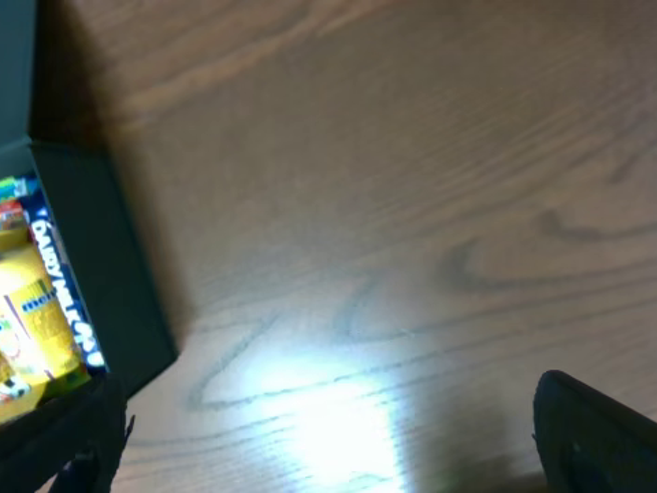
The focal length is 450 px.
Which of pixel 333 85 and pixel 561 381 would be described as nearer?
pixel 561 381

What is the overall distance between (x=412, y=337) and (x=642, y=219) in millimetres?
180

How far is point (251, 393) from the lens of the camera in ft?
1.197

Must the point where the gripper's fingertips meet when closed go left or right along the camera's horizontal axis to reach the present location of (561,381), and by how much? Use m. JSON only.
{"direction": "right", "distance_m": 0.047}

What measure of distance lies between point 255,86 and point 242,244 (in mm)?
120

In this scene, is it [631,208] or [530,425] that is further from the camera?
[530,425]

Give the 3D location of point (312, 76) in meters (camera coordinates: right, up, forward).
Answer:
(-0.012, 0.126, 0.326)

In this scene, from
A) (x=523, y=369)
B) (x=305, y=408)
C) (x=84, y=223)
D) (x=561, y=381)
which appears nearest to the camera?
(x=561, y=381)

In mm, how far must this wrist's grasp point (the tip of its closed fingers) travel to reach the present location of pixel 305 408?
283

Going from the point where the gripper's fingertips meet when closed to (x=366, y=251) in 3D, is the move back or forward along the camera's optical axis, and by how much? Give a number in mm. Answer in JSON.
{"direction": "forward", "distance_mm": 242}

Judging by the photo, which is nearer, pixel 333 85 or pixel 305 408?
pixel 333 85

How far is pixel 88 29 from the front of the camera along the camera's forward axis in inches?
13.59

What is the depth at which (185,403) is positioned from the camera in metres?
0.374

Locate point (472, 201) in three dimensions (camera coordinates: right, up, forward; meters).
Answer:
(0.104, 0.032, 0.322)

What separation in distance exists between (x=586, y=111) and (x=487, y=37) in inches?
3.33

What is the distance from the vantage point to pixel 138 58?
0.342m

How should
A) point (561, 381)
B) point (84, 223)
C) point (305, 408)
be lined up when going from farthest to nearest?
point (305, 408), point (84, 223), point (561, 381)

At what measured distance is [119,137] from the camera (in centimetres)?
35.3

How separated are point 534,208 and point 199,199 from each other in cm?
25.1

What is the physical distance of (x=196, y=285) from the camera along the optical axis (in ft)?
1.179

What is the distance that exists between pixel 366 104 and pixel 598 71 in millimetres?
158

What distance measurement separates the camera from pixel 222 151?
34.3cm

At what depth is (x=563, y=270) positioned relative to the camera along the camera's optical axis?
319 mm

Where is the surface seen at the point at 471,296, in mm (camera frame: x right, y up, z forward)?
(106, -37, 331)

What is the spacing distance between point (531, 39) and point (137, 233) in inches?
12.93

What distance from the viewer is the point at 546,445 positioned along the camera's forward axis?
0.091m

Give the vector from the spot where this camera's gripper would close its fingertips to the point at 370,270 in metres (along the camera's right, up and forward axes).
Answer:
(0.033, 0.016, 0.244)
